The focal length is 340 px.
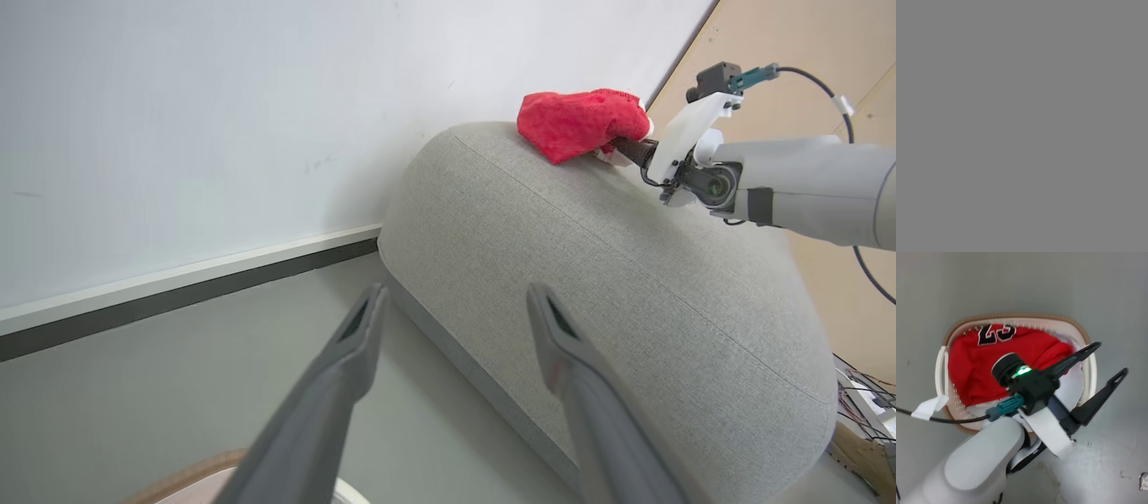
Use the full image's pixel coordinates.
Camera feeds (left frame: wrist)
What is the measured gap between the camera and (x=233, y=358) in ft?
1.438

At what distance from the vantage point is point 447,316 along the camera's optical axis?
461mm

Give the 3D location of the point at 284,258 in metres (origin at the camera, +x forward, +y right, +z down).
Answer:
(0.533, -0.259, -0.014)

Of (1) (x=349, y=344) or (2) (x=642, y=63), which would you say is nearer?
(1) (x=349, y=344)

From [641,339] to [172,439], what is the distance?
48.9 centimetres

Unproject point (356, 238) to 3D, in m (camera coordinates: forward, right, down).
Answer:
(0.635, -0.171, -0.054)

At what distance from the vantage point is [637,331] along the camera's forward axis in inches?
12.64

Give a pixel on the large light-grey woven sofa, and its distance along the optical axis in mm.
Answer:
(595,279), 339 mm

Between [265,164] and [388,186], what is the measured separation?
229 mm

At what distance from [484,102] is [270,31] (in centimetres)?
41.8

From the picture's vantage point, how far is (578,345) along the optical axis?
7.9cm

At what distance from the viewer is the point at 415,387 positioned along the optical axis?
1.680 feet

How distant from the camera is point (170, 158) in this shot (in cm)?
34.5

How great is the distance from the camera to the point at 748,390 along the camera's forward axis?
28.8 cm

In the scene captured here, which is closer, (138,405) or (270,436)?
(270,436)

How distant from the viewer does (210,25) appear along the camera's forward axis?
0.981 ft

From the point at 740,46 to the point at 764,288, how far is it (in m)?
1.372

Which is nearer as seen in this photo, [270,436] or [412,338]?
[270,436]
